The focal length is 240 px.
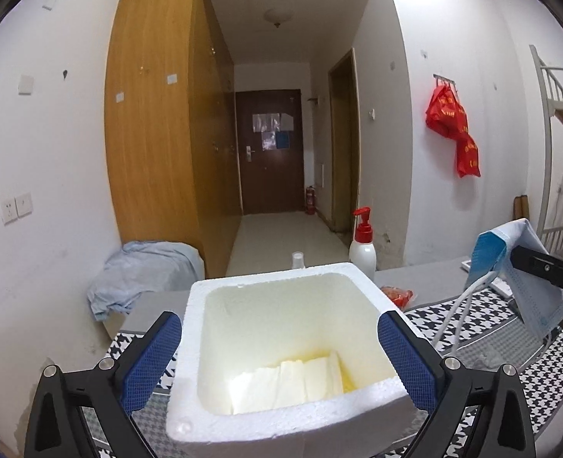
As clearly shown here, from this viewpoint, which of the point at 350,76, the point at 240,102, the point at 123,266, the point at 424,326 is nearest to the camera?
the point at 424,326

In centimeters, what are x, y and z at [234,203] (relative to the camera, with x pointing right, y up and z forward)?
(-59.4, 32.7, 293.5)

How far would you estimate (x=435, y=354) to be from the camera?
2.58 inches

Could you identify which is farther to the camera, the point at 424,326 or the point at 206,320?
the point at 424,326

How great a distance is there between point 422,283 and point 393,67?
56.43 inches

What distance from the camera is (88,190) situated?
3.220ft

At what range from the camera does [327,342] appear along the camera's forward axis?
0.876 ft

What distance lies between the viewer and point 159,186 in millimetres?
1244

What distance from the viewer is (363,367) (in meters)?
0.20

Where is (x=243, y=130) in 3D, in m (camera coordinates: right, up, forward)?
(-0.590, 1.554, 3.503)

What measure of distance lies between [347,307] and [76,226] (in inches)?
50.69

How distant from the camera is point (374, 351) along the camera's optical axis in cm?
18.0

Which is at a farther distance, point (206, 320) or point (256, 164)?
point (256, 164)

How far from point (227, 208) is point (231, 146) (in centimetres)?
106.7

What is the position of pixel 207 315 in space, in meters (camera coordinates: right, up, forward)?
(-0.066, -0.077, 0.194)

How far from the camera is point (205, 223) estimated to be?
1483 millimetres

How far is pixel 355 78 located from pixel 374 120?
53.0cm

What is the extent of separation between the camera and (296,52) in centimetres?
278.8

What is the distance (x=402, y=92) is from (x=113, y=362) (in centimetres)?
164.3

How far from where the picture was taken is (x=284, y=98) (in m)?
3.39

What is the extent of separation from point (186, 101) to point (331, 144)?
6.348ft

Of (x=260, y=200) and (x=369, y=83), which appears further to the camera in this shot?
(x=260, y=200)

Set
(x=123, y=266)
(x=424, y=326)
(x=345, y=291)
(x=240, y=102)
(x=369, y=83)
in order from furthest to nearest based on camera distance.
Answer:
(x=240, y=102) → (x=369, y=83) → (x=123, y=266) → (x=424, y=326) → (x=345, y=291)
